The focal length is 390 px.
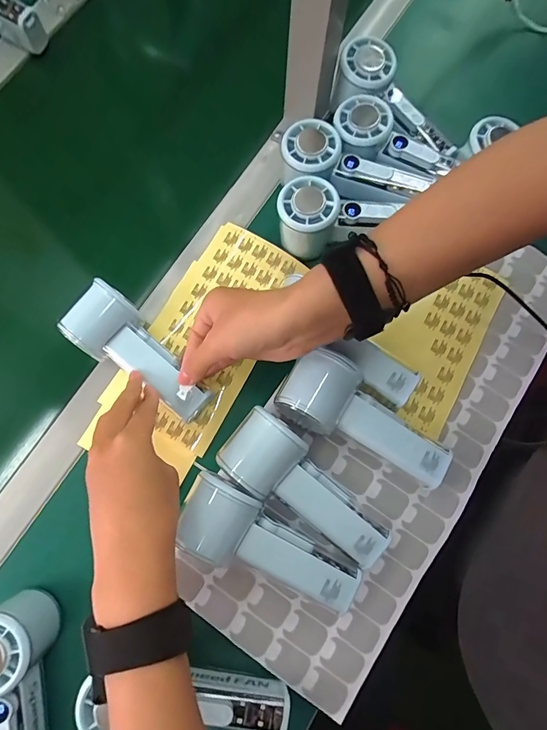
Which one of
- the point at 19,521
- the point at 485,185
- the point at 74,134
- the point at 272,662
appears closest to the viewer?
the point at 485,185

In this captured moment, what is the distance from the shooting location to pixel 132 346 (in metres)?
0.354

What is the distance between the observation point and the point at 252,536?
301 millimetres

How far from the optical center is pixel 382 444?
1.072ft

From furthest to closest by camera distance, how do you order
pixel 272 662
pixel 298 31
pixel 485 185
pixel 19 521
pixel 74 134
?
pixel 74 134
pixel 298 31
pixel 19 521
pixel 272 662
pixel 485 185

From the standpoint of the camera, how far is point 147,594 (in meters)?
0.223

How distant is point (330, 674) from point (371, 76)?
559mm

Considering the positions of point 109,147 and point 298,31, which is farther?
point 109,147

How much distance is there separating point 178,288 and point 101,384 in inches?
4.84

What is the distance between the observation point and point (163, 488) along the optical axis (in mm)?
264

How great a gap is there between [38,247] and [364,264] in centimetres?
84.9

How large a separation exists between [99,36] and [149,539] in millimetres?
746

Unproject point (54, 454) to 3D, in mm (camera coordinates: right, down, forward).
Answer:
(-206, 86, 355)

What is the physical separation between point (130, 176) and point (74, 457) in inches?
24.69

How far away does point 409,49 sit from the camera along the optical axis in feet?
1.789

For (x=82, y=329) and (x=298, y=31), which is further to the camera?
(x=298, y=31)

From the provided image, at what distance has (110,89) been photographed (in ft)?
2.239

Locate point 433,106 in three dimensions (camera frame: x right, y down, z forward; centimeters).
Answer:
(24.9, -40.0, 64.7)

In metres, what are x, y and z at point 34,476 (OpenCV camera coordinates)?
(-0.224, 0.106, 0.351)

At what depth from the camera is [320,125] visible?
394mm

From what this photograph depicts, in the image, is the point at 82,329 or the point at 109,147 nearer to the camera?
the point at 82,329

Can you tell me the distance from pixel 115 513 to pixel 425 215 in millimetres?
270

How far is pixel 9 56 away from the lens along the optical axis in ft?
1.576
